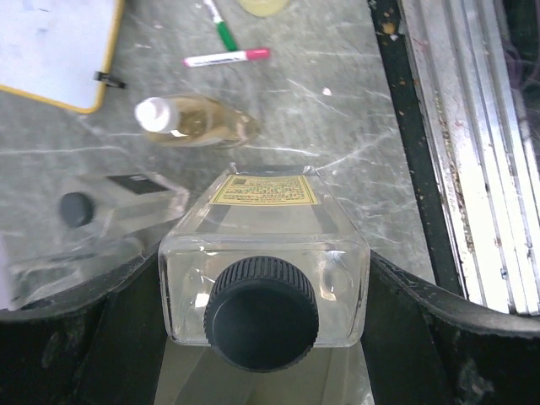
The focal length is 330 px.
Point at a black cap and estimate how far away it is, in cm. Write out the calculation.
Position in the image: (261, 314)
Opposite edges: (261, 256), (261, 371)
Size in pixels = 371 - 256 = 115 px
Actual size ≈ 3.4 cm
Distance = focal length × actual size / size in pixels = 330 × 3.4 / 115 = 9.8 cm
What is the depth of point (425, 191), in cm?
42.4
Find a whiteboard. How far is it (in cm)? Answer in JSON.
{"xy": [56, 42], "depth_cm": 44.7}
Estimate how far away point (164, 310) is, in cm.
11.8
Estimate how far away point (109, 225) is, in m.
0.342
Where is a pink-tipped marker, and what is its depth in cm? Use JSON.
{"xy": [263, 52], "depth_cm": 42.9}
